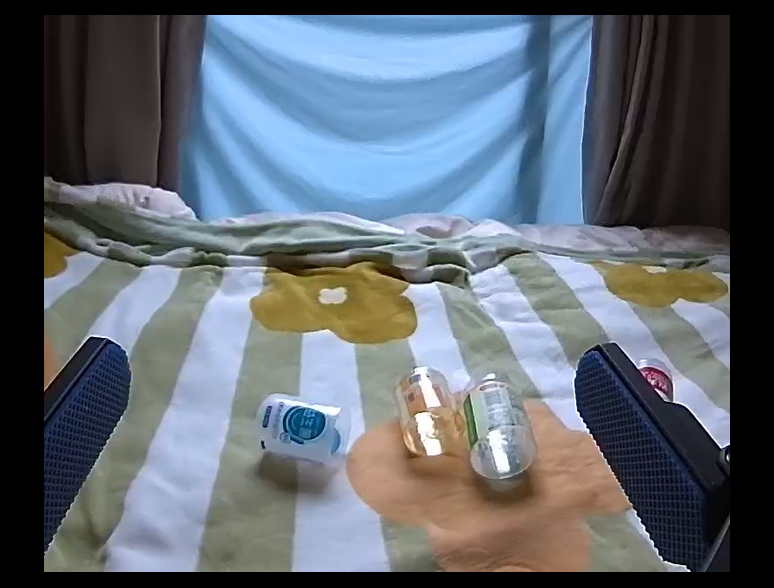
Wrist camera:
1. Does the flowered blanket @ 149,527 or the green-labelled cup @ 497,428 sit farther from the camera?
green-labelled cup
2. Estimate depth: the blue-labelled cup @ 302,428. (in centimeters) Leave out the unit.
46.3
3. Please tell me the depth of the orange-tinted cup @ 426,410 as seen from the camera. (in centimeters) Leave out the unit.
52.0
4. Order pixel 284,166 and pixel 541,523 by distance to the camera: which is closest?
pixel 541,523
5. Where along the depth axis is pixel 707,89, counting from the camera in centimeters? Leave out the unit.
123.5
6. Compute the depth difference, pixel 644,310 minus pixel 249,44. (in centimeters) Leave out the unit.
-40.5
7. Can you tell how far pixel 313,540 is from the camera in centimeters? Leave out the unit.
40.1
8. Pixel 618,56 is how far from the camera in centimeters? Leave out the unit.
118.1
